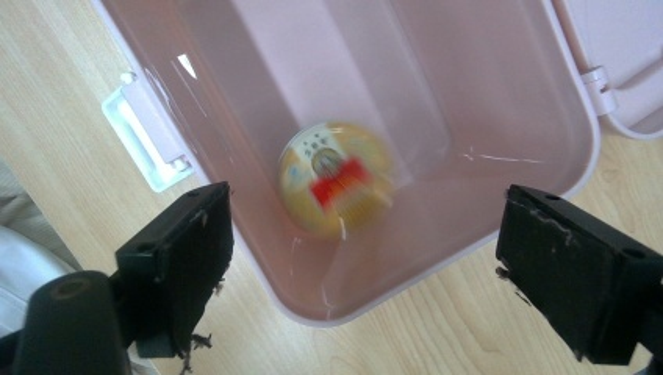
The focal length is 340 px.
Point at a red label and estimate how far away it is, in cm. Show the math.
Location: (327, 188)
Opposite edges: (317, 197), (362, 166)
Size in the image = sqrt((362 - 317)^2 + (197 - 166)^2) = 55 px
Actual size ≈ 3.9 cm
Distance from the camera = focal length * actual size / size in the image = 340 * 3.9 / 55 = 24.1 cm
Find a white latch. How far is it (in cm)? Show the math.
Location: (594, 78)
Opposite edges: (592, 71), (609, 113)
Size in the image = sqrt((609 - 592)^2 + (113 - 71)^2) = 45 px
Actual size ≈ 1.9 cm
Distance from the camera = focal length * actual size / size in the image = 340 * 1.9 / 45 = 14.4 cm
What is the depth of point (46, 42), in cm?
23.3
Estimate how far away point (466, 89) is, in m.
0.221
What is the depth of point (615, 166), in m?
0.289
